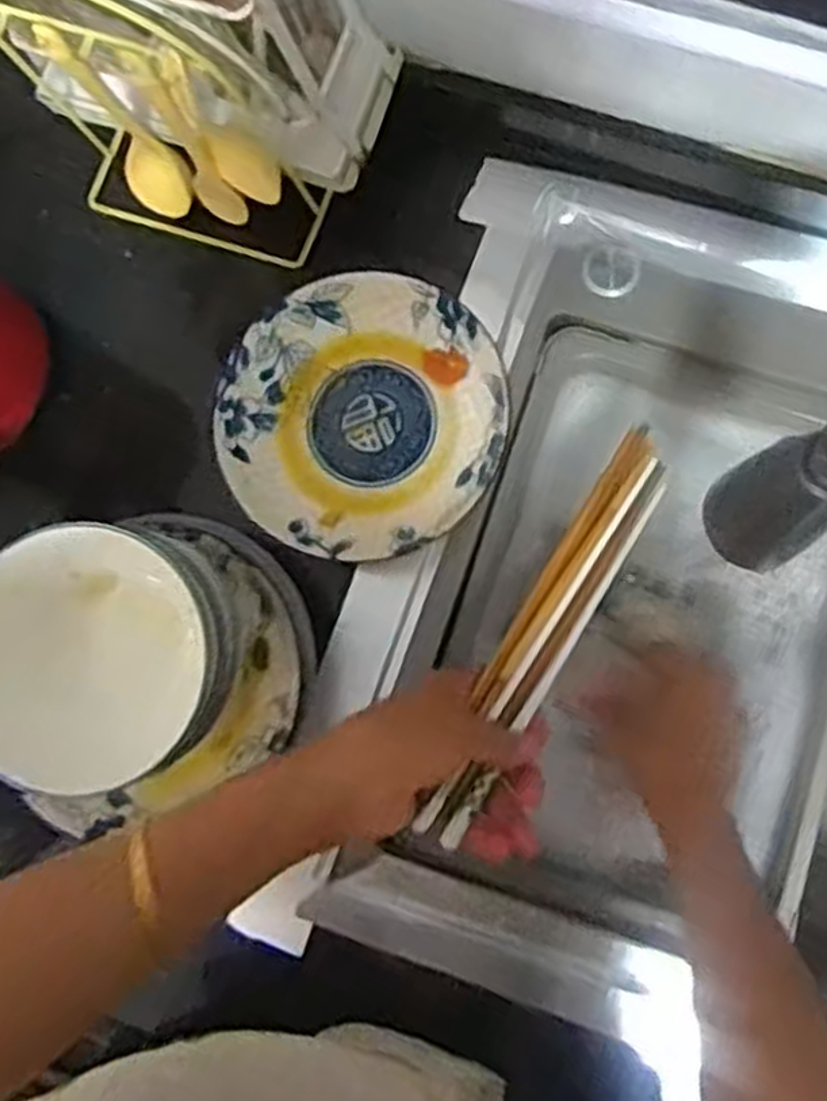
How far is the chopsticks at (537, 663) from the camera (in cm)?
54.9
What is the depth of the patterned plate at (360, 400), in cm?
60.5
